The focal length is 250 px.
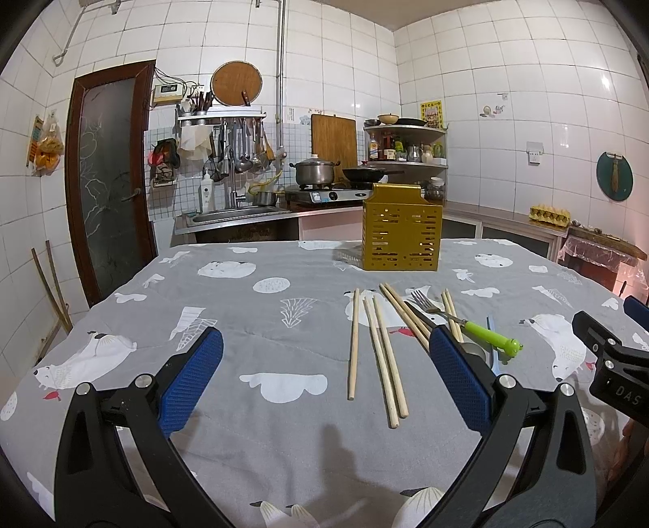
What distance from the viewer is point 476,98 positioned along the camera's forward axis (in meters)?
1.49

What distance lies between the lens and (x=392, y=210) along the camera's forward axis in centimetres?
44.2

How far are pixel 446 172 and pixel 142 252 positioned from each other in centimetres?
248.8

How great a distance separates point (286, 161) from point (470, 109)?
5.266ft

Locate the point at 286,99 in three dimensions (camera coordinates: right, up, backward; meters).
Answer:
(-0.283, 1.176, -1.573)

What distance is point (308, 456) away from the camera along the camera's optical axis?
134 mm

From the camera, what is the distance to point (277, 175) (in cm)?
167.8

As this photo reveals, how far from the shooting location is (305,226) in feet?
4.29

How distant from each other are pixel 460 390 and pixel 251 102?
1.85 meters

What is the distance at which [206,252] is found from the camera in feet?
1.87

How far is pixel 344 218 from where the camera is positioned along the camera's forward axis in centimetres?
146.2

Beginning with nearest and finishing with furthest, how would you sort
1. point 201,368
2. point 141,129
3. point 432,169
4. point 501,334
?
1. point 201,368
2. point 501,334
3. point 141,129
4. point 432,169

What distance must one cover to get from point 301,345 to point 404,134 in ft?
7.23

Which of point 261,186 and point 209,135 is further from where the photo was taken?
point 261,186

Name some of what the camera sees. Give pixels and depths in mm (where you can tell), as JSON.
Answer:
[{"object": "green frog handle", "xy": [483, 331], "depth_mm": 241}, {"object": "mustard-yellow slotted utensil holder", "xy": [400, 228], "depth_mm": 452}, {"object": "sink", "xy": [231, 213]}, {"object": "pot", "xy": [314, 173], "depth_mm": 1452}]

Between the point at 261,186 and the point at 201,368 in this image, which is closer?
the point at 201,368

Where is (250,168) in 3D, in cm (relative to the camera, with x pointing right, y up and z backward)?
(-47.8, 57.9, -149.2)

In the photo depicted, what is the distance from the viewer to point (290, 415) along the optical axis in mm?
171
